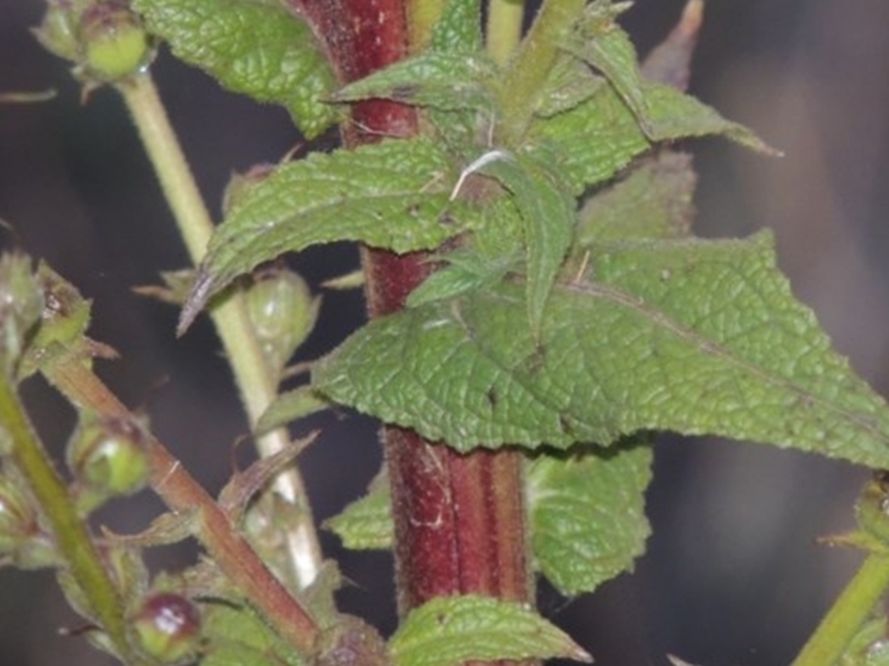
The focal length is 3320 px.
<question>Does the green stem at [223, 312] appear closer to the camera than the serrated leaf at [627, 363] in this picture?
[A] Yes
[B] No</question>
<answer>B</answer>
<question>Determine whether the green seed capsule at [108, 458] or the round bud at [282, 312] is closer to the camera.
[A] the round bud
[B] the green seed capsule</question>
<answer>B</answer>
<question>Give me the range from the camera to the point at [786, 430].
[A] 50cm
[B] 14cm
[C] 26cm
[D] 7cm</question>
<answer>C</answer>
